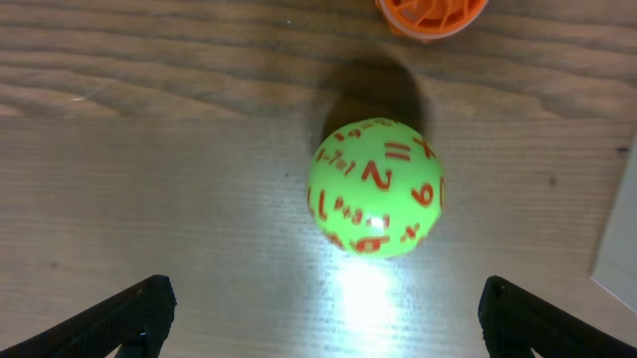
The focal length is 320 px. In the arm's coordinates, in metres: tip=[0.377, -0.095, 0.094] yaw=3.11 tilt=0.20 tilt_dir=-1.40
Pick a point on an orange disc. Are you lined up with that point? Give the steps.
Orange disc: pixel (425, 19)
Spot straight below the gripper: (323, 230)
Gap right in the picture ≈ 0.044 m
Gap up in the picture ≈ 0.090 m
Picture right, in the arm's axes = (cos(yaw), sin(yaw)) = (cos(3.11), sin(3.11)) = (-1.000, 0.032)
Picture up, in the arm's axes = (-sin(yaw), cos(yaw)) = (-0.032, -1.000)
Move = gap right × picture right + gap up × picture up = 0.044 × (-1.000, 0.032) + 0.090 × (-0.032, -1.000) = (-0.047, -0.089) m
Target = tip + move = (0.377, -0.095) + (-0.047, -0.089) = (0.330, -0.184) m
Distance to move = √((-0.047)² + (-0.089)²) = 0.101 m
Lined up (within 0.02 m)? 0.101 ≥ 0.02, so no
